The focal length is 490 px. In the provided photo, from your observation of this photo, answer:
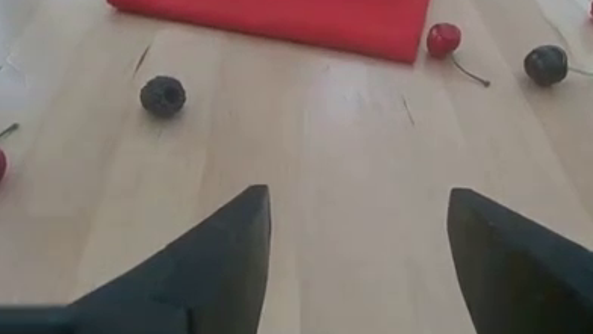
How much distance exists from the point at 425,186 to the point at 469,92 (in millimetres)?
86

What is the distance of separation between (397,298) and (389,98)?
0.432 feet

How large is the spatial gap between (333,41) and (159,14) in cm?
13.0

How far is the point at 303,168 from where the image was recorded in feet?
0.847

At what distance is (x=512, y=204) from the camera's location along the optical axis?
24.0 cm

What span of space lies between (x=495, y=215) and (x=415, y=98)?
0.215 metres

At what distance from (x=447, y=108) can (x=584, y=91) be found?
3.67 inches

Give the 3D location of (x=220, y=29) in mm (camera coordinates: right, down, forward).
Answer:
(-54, -98, 349)

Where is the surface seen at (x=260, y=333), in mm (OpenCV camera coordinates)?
(-14, 66, 199)

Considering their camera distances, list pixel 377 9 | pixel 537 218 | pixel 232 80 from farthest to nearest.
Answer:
pixel 377 9
pixel 232 80
pixel 537 218

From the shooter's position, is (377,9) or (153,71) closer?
(153,71)

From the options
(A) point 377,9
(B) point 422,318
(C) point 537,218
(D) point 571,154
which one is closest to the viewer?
(B) point 422,318

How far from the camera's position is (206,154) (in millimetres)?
266

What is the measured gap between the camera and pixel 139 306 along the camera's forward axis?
6.2 cm

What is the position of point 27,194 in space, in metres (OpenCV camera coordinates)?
(-0.132, 0.013, 0.248)

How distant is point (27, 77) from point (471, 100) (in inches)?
10.90

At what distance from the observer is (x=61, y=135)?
0.908 feet

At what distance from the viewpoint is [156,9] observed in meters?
0.355

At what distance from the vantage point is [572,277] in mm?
67

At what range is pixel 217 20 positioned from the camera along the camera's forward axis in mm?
346

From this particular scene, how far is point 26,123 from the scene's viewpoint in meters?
0.284

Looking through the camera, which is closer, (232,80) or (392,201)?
(392,201)

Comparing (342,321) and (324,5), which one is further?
(324,5)
